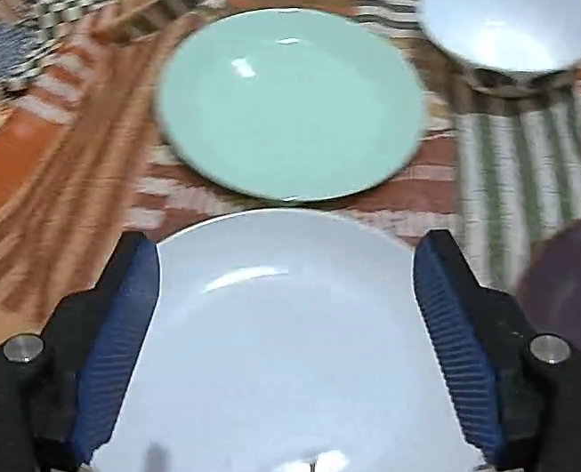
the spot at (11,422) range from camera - 6.5 cm.
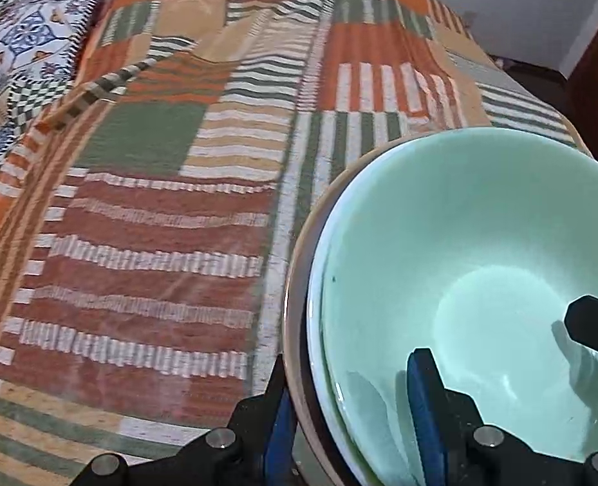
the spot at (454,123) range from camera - 38.1 cm.
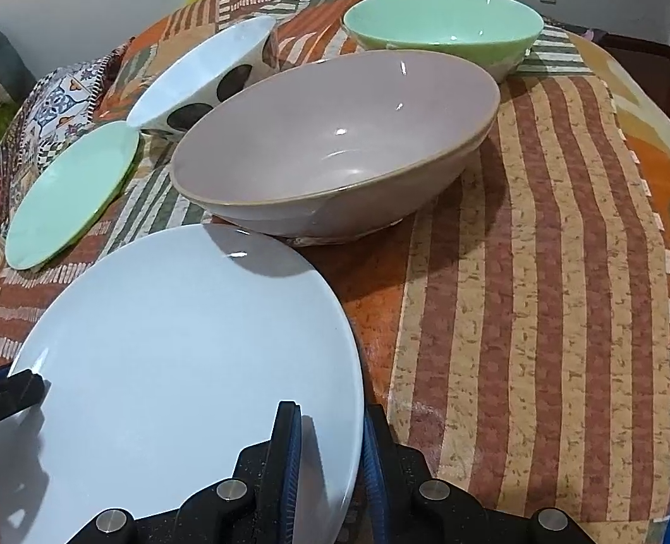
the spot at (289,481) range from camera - 8.0 cm.
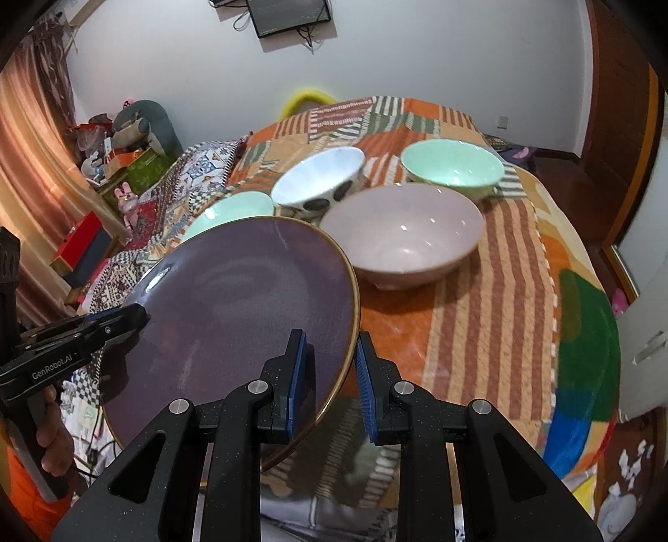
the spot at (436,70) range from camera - 102.6 cm.
